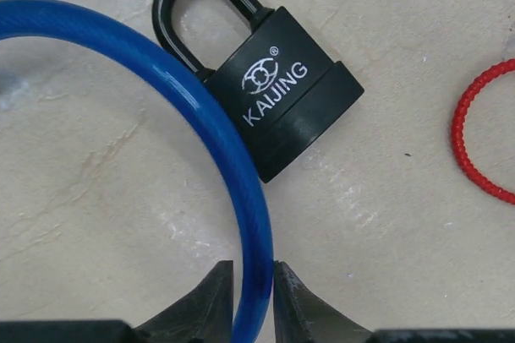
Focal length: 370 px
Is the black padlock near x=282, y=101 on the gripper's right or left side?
right

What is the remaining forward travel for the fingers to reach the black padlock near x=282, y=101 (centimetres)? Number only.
4.8

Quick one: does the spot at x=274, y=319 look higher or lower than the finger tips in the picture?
lower

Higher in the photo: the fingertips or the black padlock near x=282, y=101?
the black padlock near x=282, y=101

